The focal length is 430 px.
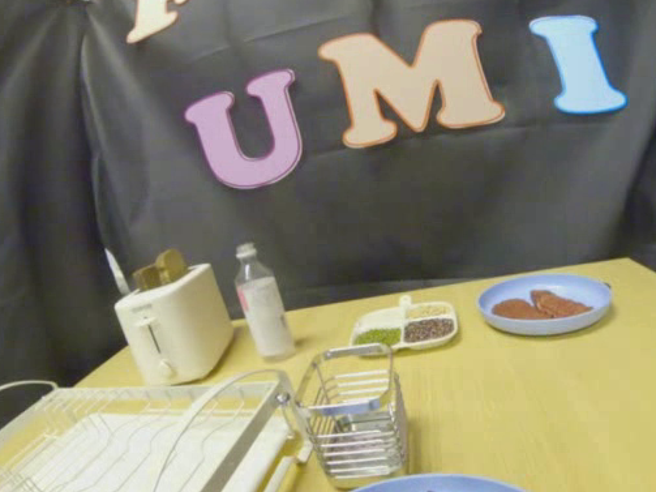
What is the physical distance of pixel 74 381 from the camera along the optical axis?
36.40 inches

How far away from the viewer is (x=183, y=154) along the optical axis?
3.578 ft

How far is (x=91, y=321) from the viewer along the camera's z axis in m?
1.054

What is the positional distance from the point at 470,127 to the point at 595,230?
15.29 inches

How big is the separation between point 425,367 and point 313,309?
1.295ft

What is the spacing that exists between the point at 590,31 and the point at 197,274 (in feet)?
3.555

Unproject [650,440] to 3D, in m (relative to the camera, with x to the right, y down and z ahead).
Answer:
(0.286, 0.187, 0.263)

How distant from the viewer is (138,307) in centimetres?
62.9

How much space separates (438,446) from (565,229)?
714 mm

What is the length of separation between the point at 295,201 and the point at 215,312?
385 millimetres

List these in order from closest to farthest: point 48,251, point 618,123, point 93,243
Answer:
point 618,123 < point 48,251 < point 93,243

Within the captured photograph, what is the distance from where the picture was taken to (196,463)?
412 mm

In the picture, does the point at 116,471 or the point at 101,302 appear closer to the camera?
the point at 116,471

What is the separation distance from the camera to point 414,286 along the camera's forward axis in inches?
39.08

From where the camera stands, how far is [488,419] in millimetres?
378

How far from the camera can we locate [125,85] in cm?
110.6

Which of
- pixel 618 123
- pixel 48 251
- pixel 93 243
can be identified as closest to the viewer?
pixel 618 123

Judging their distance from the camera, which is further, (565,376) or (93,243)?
(93,243)

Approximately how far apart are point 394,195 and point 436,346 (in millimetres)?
496

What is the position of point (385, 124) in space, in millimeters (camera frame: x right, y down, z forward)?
(119, -328, 957)

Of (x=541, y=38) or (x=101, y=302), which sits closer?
(x=541, y=38)

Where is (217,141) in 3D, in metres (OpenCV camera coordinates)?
(-0.292, -0.318, 1.063)

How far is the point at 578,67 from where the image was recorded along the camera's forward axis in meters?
0.807
